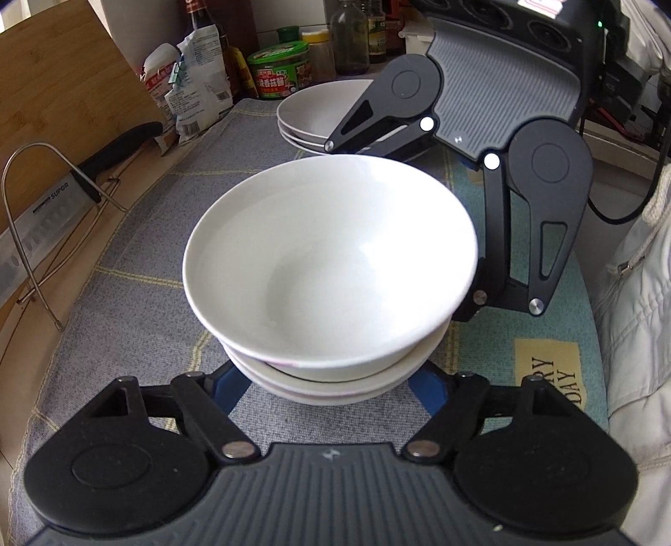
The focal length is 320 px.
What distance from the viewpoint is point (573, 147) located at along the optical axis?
0.315ft

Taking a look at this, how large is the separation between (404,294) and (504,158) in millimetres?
78

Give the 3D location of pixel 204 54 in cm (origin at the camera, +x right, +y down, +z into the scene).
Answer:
(-18.8, -31.7, 34.6)

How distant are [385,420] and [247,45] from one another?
1.963 ft

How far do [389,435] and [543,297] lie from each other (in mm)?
103

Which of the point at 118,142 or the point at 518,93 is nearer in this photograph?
the point at 518,93

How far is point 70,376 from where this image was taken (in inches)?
6.95

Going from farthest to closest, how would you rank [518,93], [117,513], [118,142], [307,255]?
[118,142]
[307,255]
[518,93]
[117,513]

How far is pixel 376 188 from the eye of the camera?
0.146 m

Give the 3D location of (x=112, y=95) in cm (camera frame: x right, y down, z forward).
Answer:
(-25.7, -20.9, 25.4)

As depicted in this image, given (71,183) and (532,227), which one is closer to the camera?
(532,227)

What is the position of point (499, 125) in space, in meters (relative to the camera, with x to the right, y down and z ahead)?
(0.074, -0.067, 0.118)

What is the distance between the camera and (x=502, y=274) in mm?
128

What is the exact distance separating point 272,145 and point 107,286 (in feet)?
0.777

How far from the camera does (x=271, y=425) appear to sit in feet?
0.516

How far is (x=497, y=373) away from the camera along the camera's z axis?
16.4 centimetres

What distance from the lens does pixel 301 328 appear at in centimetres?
13.3

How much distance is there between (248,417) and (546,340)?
193mm

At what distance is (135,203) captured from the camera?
0.926 feet

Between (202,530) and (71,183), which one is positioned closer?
(202,530)

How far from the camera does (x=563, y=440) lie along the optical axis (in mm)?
50

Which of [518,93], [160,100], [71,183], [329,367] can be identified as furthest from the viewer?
[160,100]

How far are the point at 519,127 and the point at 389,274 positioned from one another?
9.4cm
